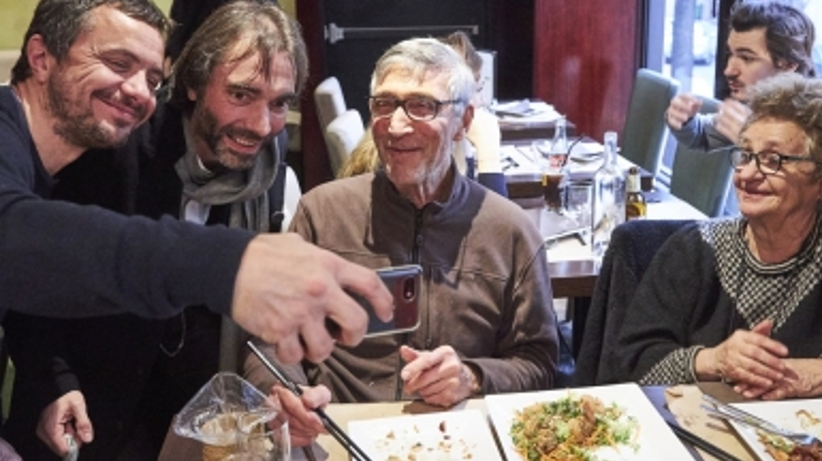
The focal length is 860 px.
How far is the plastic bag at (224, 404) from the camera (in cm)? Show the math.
Edge pixels: (180, 436), (241, 376)
Actual size ≈ 12.5 cm
Size in pixels = √((241 - 180)² + (436 - 376)²) = 86 px
Distance from the camera = focal length × actual size / size in pixels = 860 × 12.5 / 86 = 125.0 cm
